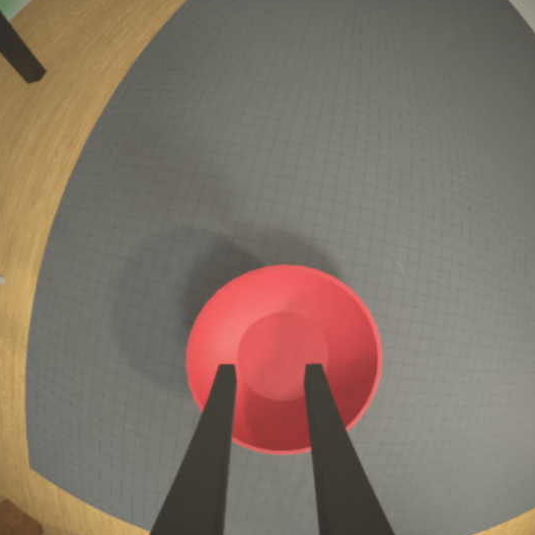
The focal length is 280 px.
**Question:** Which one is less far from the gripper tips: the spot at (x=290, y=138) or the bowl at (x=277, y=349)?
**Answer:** the bowl

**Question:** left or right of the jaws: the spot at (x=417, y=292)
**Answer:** right

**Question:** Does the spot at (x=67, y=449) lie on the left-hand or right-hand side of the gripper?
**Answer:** left

